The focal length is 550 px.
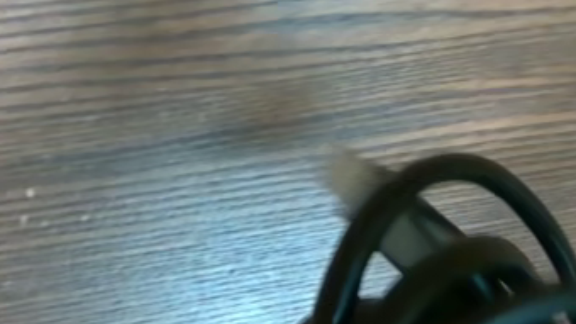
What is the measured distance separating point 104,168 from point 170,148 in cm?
2.4

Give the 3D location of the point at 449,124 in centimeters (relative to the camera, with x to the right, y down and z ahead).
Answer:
(6.3, -1.4, 20.9)

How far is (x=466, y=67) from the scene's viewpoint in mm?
202

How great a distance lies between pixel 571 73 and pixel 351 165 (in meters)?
0.094

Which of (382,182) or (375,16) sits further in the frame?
(382,182)

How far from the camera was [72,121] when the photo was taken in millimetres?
192

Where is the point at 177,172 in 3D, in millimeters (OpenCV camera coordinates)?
(-39, 4, 202)

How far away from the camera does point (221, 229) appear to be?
0.212 meters

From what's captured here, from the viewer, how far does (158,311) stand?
0.726 ft

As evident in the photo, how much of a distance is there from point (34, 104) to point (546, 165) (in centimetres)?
19.4

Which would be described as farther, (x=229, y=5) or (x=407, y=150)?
(x=407, y=150)

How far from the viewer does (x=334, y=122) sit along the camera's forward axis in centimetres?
20.3

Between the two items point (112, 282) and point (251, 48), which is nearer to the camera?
point (251, 48)

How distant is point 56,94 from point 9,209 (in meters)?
0.046

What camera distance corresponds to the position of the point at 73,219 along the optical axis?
8.02 inches

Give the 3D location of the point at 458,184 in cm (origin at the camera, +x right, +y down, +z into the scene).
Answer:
(7.1, 0.9, 22.3)

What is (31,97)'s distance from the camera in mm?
187

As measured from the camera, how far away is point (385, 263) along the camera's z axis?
0.748 feet

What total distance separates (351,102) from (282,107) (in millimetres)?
26

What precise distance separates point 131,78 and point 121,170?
3.3 cm

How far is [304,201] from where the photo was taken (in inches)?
8.36
